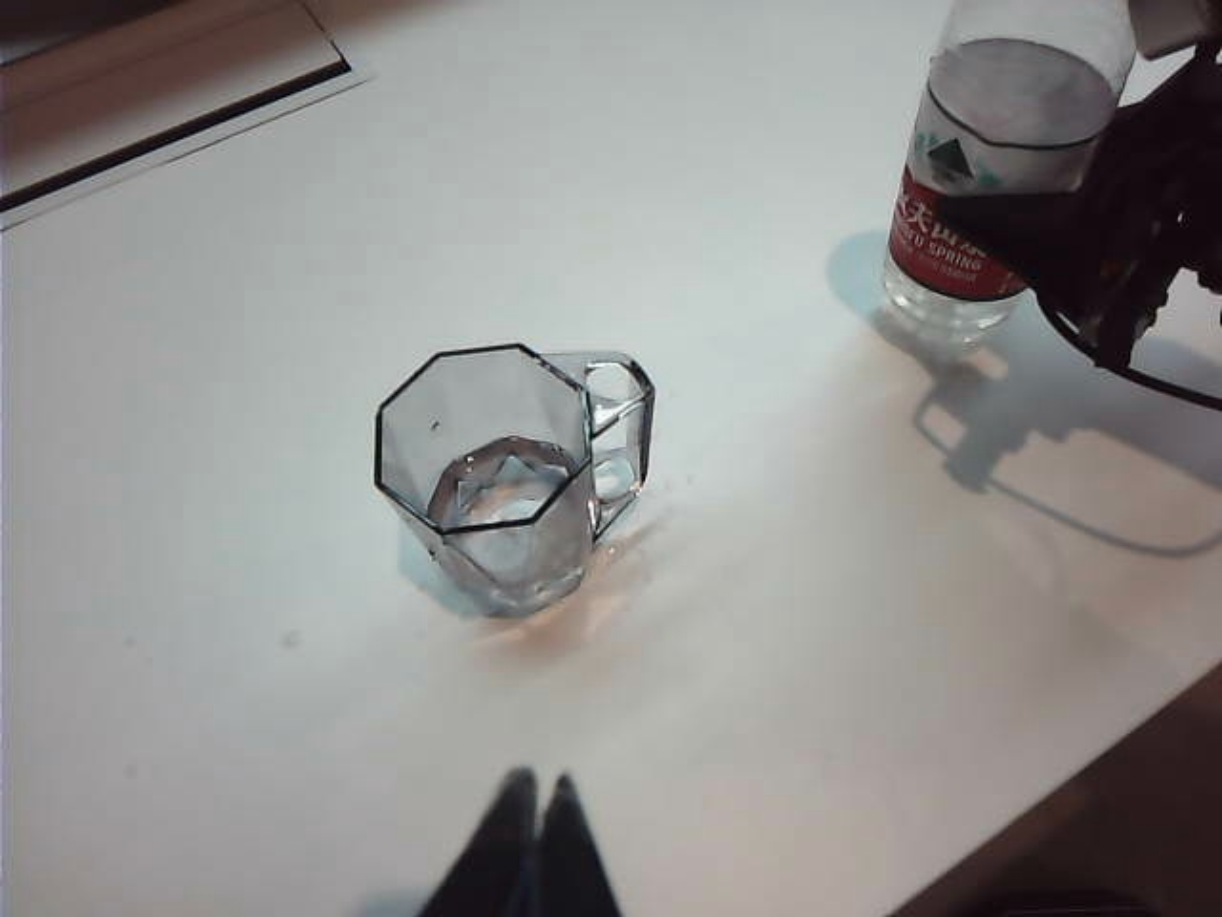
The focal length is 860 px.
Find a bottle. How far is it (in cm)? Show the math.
Location: (1028, 75)
Edge pixels: (914, 133), (1070, 190)
Size in the image = √((1070 - 914)² + (190 - 133)²) = 166 px
Real size ≈ 6.5 cm
Distance from the camera = focal length · real size / size in the image = 860 · 6.5 / 166 = 33.7 cm
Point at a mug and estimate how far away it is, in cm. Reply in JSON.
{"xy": [510, 449], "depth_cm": 38.4}
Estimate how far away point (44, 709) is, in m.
0.371
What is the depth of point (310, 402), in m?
0.443
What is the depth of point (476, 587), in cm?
35.8
